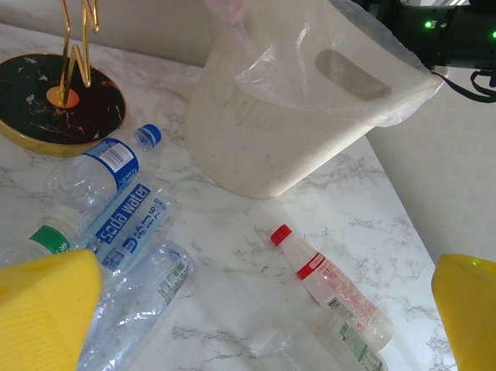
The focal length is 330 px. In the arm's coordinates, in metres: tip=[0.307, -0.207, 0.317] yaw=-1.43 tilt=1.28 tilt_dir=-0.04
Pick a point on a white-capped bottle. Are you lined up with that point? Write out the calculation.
White-capped bottle: at (51, 236)
Where the gripper would land if lowered straight down: below the picture
Offset right in the picture ~ -0.074 m
Offset up in the picture ~ 0.105 m
Picture right, in the arm's axes = (cos(yaw), sin(yaw)) = (cos(-1.43), sin(-1.43)) = (0.140, -0.990)
Picture up, in the arm's axes = (-sin(yaw), cos(yaw)) = (0.990, 0.140)
Move = offset right * picture right + offset up * picture up = -0.074 * (0.140, -0.990) + 0.105 * (0.990, 0.140) = (0.094, 0.088) m
Goal = tip + move = (0.307, -0.207) + (0.094, 0.088) = (0.401, -0.119) m
Length of the move = sqrt(0.094**2 + 0.088**2) = 0.129 m
Lined up (within 0.02 m)? 0.129 >= 0.02, so no
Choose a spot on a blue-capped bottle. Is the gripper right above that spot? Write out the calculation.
Blue-capped bottle: at (102, 167)
Where the gripper would land if lowered straight down: below the picture
Offset right in the picture ~ -0.057 m
Offset up in the picture ~ 0.188 m
Picture right, in the arm's axes = (cos(yaw), sin(yaw)) = (cos(-1.43), sin(-1.43)) = (0.140, -0.990)
Picture up, in the arm's axes = (-sin(yaw), cos(yaw)) = (0.990, 0.140)
Move = offset right * picture right + offset up * picture up = -0.057 * (0.140, -0.990) + 0.188 * (0.990, 0.140) = (0.178, 0.083) m
Goal = tip + move = (0.307, -0.207) + (0.178, 0.083) = (0.485, -0.124) m
Length of the move = sqrt(0.178**2 + 0.083**2) = 0.196 m
Lined up (within 0.02 m)? 0.196 >= 0.02, so no
